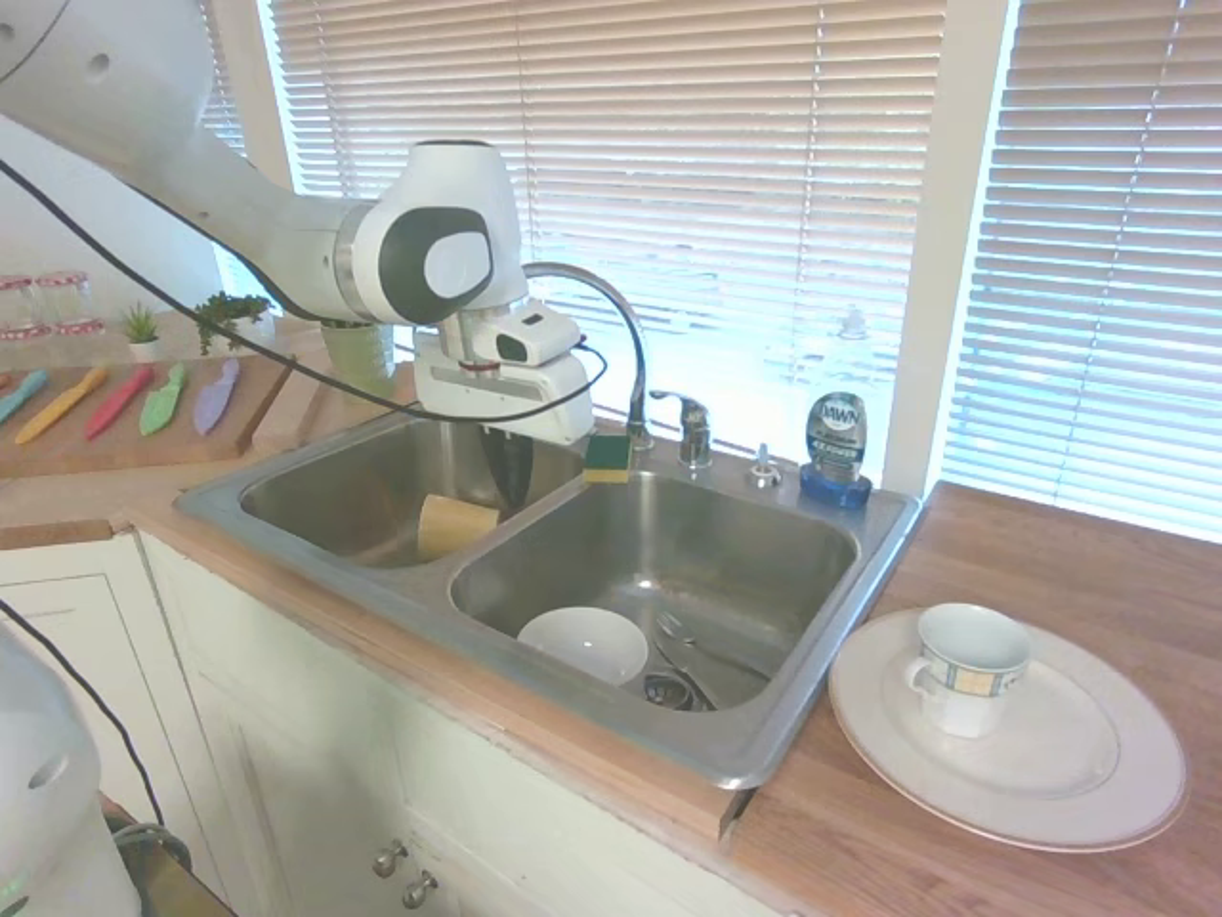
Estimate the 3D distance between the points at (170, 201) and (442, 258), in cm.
17.6
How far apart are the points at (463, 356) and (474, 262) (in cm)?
10.7
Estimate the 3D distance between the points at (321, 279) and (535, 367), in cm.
17.8
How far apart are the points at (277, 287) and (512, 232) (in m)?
0.192
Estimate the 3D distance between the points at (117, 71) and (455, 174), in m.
0.256
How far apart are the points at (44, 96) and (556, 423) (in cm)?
40.6
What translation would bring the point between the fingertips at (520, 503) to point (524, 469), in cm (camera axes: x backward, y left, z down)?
3.0, -0.7, -3.6
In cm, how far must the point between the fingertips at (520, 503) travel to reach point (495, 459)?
5.7
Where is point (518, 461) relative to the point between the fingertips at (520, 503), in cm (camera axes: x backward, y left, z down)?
4.4, -0.3, -4.4
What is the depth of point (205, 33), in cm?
38.2
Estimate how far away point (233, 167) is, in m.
0.525
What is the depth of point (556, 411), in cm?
65.4
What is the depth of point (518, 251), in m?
0.642
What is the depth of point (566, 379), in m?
0.647
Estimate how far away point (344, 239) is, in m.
0.548
